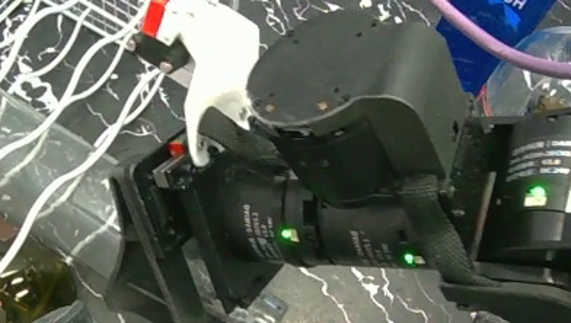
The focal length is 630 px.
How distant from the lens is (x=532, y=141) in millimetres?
248

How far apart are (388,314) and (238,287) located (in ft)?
0.591

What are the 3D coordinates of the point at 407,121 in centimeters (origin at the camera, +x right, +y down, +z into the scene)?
(4.1, -1.3, 21.5)

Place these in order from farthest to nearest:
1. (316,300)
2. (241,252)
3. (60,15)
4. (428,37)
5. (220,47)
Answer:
(60,15) → (316,300) → (241,252) → (220,47) → (428,37)

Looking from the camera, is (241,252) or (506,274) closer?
(506,274)

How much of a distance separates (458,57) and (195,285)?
0.275 metres

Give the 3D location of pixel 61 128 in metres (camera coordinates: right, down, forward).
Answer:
(-0.159, -0.023, 0.454)

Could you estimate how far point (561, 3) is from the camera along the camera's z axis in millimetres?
660

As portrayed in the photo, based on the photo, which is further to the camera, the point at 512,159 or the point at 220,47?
the point at 220,47

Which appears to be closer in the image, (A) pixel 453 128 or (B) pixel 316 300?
(A) pixel 453 128

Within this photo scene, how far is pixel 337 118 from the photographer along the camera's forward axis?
8.54 inches

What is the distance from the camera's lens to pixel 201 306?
0.334 metres

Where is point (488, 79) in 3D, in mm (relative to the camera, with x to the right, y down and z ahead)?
(139, -55, 440)

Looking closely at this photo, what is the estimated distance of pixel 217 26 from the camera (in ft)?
0.997

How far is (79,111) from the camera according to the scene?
1.680 feet

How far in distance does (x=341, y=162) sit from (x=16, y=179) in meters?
0.268

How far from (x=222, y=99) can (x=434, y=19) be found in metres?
0.385

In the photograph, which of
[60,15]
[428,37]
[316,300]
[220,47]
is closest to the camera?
[428,37]

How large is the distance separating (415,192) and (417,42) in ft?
0.175

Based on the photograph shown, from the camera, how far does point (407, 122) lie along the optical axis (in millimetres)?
216

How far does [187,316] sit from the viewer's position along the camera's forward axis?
32.3cm

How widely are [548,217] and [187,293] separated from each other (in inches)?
7.24

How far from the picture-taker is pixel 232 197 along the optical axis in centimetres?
31.0
